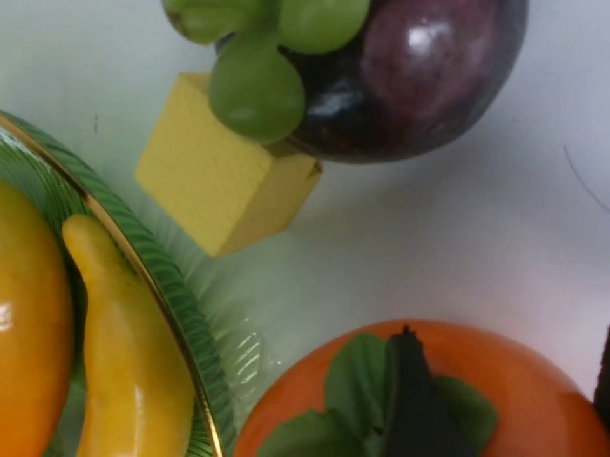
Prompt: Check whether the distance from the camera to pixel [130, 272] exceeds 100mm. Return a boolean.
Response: true

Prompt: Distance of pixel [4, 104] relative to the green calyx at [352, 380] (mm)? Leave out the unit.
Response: 212

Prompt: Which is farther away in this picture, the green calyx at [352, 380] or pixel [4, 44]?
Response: pixel [4, 44]

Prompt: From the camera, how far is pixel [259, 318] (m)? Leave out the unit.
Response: 0.194

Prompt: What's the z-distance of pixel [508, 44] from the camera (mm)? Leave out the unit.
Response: 106

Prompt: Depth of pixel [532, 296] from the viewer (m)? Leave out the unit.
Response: 0.146

